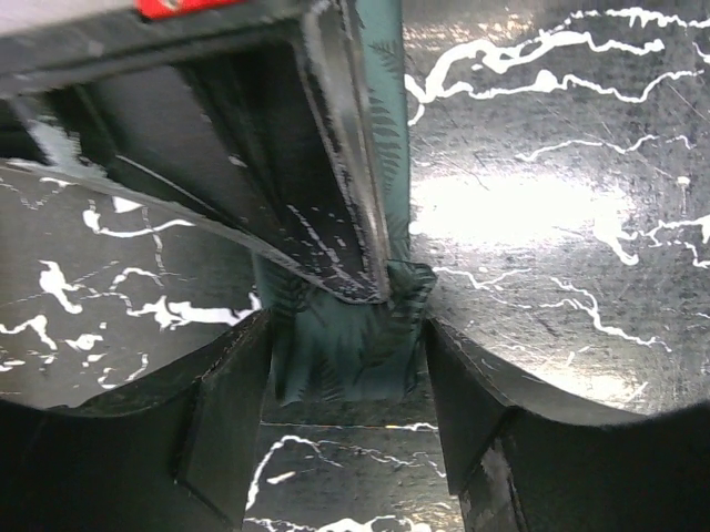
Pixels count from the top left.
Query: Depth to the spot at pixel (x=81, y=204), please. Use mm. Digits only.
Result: 165
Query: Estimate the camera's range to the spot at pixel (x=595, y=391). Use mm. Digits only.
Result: 159
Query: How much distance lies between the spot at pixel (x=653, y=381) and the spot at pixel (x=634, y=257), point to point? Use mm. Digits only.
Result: 47
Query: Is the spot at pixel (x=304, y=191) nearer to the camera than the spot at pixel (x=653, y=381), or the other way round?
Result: spot at pixel (x=304, y=191)
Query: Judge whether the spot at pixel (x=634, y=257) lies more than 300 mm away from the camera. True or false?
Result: false
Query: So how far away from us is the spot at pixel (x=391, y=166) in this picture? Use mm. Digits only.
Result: 154
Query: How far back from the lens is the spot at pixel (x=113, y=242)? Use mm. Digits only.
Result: 165
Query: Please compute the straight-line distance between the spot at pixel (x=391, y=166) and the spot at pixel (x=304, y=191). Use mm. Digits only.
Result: 69
